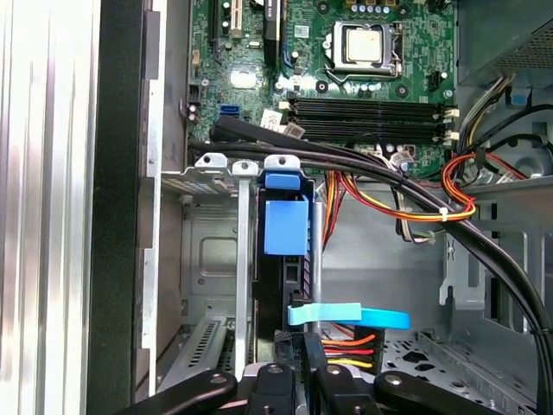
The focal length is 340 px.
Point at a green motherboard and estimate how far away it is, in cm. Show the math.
Location: (233, 75)
Endpoints: (190, 69), (454, 69)
Span in pixels = 454 − 190 = 264 px
Physical span ≈ 24.5 cm
Depth = focal length × physical span / span in pixels = 340 × 24.5 / 264 = 31.6 cm
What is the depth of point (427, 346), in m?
0.295
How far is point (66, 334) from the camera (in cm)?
31.4
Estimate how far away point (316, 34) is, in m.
0.312
